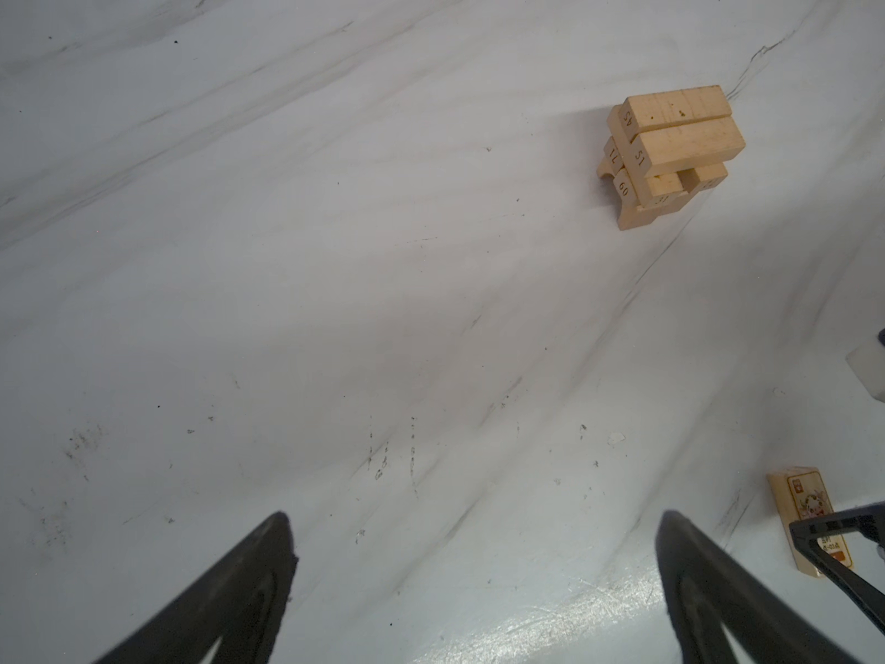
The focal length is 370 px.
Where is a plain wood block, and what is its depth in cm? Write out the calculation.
Location: (701, 144)
Endpoints: (679, 126), (687, 168)
Apparent span = √((687 - 679)² + (168 - 126)²) = 43 px
True span ≈ 2.8 cm
Depth = focal length · true span / apparent span = 370 · 2.8 / 43 = 24.1 cm
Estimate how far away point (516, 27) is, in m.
0.372
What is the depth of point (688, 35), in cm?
39.3
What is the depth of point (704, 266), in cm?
31.5
